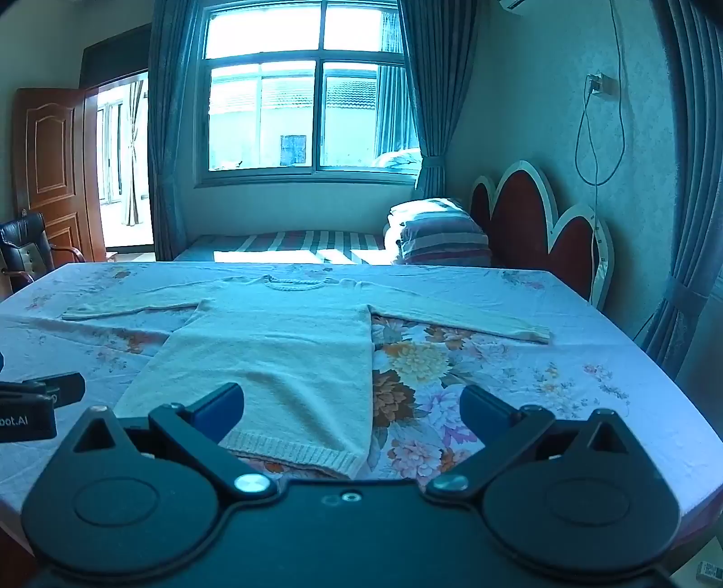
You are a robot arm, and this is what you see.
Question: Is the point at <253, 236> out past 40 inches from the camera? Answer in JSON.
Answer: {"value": true}

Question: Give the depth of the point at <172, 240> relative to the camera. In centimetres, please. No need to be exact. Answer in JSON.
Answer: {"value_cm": 210}

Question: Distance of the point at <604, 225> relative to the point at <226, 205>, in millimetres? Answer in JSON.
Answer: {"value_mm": 2245}

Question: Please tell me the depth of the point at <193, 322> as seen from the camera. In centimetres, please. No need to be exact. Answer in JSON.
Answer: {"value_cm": 61}

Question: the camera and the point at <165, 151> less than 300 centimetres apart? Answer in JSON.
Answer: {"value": true}

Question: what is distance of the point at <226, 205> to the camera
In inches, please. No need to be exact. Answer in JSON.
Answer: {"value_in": 86}

